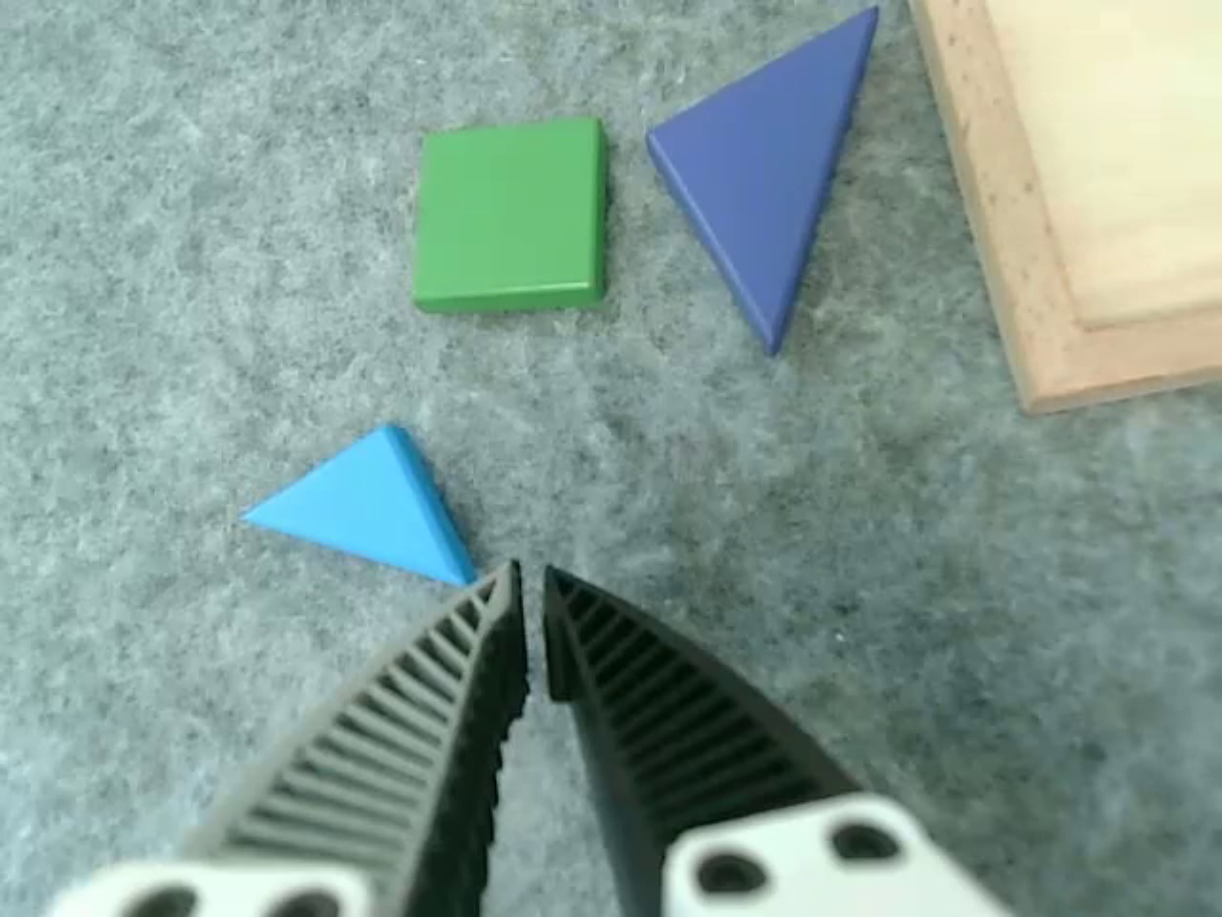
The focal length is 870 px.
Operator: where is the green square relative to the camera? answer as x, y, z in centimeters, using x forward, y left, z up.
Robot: [17.1, 1.6, 4.9]
